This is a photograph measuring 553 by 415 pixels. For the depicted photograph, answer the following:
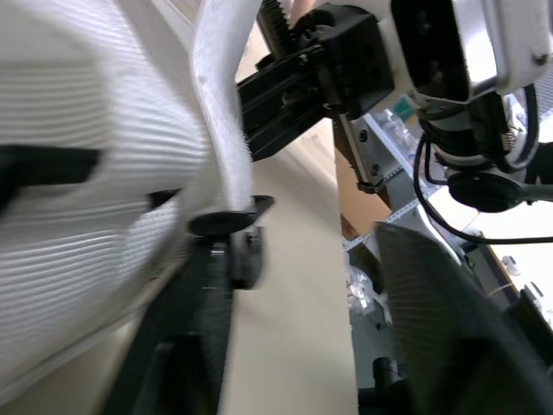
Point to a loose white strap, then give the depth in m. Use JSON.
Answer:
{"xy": [219, 103], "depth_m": 0.081}

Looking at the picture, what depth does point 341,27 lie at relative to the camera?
135 mm

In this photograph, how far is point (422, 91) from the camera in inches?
5.48

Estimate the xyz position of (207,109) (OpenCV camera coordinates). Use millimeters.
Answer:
(-16, -22, 76)

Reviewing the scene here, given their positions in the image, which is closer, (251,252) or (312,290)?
(251,252)

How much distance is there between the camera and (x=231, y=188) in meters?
0.082

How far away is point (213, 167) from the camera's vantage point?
0.257 feet

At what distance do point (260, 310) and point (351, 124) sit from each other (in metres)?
0.096

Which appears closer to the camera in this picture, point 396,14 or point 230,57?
point 230,57

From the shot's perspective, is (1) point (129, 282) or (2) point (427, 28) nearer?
(1) point (129, 282)

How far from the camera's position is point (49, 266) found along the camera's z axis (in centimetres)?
5.8

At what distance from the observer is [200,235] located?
3.19 inches

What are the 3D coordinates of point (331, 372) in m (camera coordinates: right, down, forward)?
(0.027, 0.083, 0.171)

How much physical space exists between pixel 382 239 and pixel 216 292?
0.160ft

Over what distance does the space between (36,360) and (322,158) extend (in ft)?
1.093

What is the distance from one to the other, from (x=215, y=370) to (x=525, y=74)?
124 mm

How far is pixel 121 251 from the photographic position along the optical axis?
0.226 feet

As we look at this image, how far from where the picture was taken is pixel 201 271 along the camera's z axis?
0.236 feet
